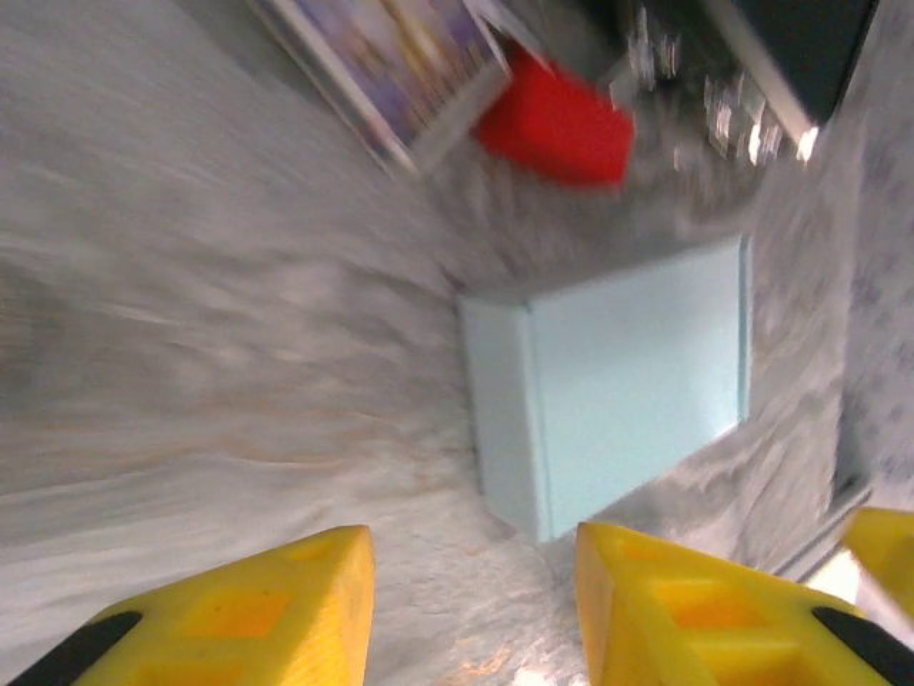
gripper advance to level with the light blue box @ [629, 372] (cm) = 14
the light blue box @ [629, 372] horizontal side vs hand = right
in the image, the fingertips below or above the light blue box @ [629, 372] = below
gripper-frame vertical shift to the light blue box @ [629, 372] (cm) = 4 down
